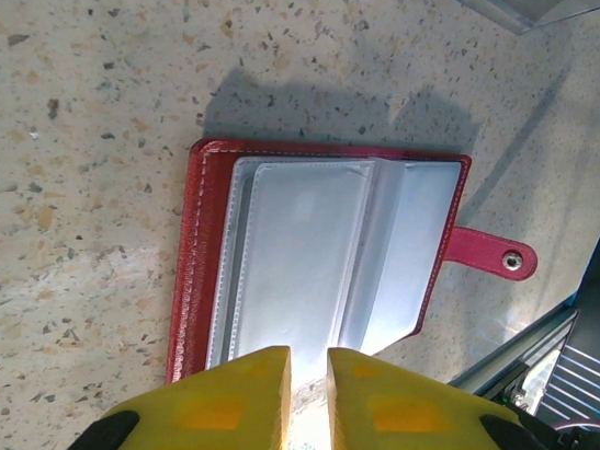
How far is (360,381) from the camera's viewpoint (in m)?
0.073

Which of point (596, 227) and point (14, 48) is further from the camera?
point (596, 227)

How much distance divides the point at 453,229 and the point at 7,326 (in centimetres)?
20.8

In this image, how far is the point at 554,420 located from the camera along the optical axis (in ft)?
2.222

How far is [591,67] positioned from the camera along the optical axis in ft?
1.019

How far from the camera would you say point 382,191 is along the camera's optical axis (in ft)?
0.554

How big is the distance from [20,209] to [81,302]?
0.097ft

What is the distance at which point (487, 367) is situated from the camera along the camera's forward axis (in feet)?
1.347

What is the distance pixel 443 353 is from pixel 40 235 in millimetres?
279

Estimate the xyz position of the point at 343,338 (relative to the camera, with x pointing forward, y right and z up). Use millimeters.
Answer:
(186, 19, -49)

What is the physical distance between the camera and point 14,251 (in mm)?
95

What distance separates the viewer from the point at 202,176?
11.2cm

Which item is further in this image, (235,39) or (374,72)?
(374,72)

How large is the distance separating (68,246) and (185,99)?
0.047m

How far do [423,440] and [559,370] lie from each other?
0.752m

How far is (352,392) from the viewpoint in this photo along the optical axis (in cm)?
7.0

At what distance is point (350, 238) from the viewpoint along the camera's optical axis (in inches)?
6.42

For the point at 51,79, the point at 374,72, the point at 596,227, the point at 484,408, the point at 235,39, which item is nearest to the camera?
the point at 484,408

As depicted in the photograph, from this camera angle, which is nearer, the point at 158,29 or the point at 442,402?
the point at 442,402

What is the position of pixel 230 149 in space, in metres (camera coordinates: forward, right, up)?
(0.116, -0.019, 0.021)

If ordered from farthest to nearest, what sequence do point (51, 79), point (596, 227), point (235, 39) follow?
point (596, 227) → point (235, 39) → point (51, 79)

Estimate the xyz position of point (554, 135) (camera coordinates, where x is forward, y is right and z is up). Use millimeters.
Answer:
(307, 186, 66)

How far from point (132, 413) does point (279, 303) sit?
0.086 m
